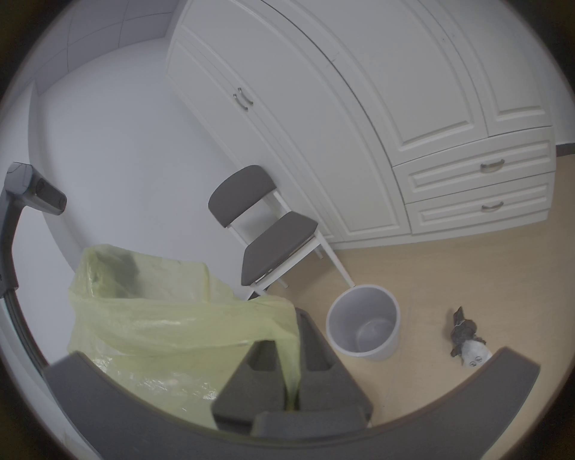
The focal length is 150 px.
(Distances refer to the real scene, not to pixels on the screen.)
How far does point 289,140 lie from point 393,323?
2.866ft

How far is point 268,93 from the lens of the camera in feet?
1.730

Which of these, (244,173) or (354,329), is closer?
(354,329)

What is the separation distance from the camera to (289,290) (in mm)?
1043

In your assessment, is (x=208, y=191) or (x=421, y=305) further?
(x=208, y=191)

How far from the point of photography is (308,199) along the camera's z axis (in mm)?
862

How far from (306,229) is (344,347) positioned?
0.428 meters

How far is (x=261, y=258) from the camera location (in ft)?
2.119

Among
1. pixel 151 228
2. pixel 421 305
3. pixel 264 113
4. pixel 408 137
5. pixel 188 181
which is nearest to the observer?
pixel 408 137

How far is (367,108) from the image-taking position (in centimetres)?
41.1

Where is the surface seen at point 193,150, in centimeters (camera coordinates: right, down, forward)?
(-69.5, -59.2, 95.9)

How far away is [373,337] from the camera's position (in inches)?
19.67

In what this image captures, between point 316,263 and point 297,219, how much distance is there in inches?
19.46

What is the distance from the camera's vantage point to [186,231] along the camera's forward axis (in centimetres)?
91.8

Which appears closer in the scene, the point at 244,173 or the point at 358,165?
the point at 358,165

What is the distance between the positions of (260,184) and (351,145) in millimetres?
508

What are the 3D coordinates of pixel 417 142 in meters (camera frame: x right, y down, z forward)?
(0.453, -0.307, 0.394)

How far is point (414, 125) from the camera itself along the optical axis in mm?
366

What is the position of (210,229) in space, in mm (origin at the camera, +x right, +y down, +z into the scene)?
(-539, -5, 1016)

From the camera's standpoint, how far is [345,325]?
0.506 metres

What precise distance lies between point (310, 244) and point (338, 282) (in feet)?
1.258

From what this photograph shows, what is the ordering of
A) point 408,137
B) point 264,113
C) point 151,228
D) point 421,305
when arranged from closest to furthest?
point 408,137 < point 421,305 < point 264,113 < point 151,228

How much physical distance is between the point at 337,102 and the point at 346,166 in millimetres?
262
